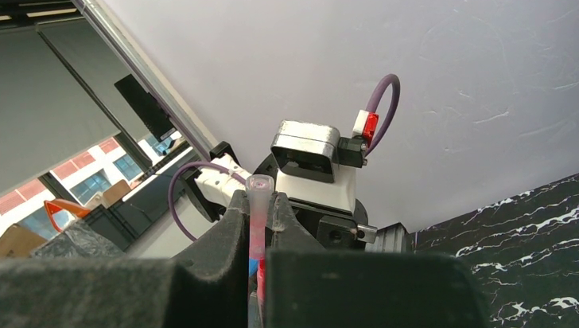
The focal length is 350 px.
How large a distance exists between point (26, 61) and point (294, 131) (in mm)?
3310

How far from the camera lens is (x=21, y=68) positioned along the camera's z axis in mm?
2606

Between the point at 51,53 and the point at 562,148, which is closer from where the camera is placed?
the point at 562,148

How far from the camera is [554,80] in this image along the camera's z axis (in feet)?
1.869

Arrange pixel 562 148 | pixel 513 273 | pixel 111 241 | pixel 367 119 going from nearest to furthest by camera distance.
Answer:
pixel 367 119, pixel 513 273, pixel 562 148, pixel 111 241

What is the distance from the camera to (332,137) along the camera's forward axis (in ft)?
0.722

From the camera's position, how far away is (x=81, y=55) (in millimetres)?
3000

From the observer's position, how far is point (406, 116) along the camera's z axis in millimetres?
678

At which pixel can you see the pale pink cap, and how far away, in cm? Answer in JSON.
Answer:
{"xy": [259, 195], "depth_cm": 12.8}

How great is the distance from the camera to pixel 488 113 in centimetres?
62.6

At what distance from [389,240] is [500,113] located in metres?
0.344

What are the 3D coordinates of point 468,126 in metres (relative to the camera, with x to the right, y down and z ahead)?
(0.335, -0.071, 0.648)

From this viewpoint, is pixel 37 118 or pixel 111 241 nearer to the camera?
pixel 111 241

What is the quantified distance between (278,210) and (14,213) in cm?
284.3

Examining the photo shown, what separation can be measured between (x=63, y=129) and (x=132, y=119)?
0.591m

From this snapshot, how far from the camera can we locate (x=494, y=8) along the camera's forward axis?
21.74 inches

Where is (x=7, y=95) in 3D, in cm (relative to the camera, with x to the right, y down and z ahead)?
(-209.5, -51.1, 247.5)

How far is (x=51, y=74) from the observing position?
2.758 meters
